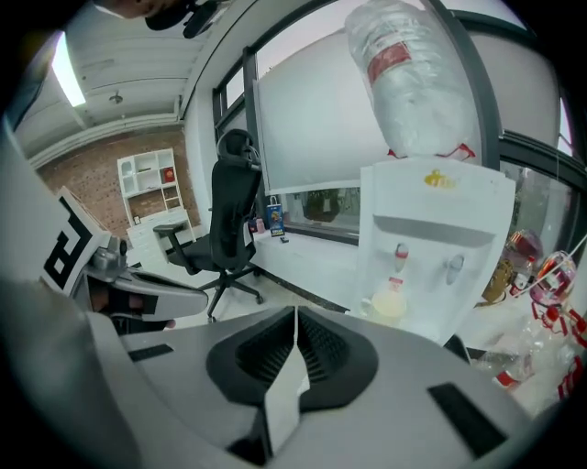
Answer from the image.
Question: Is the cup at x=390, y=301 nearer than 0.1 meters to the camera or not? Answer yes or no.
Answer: No.

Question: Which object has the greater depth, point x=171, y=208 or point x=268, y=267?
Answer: Point x=171, y=208.

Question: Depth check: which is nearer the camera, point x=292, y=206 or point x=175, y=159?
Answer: Point x=292, y=206.

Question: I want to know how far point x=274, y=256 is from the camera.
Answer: 1.09 meters.

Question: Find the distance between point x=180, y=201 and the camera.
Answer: 2.17 meters.

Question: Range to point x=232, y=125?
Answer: 1.42 meters.

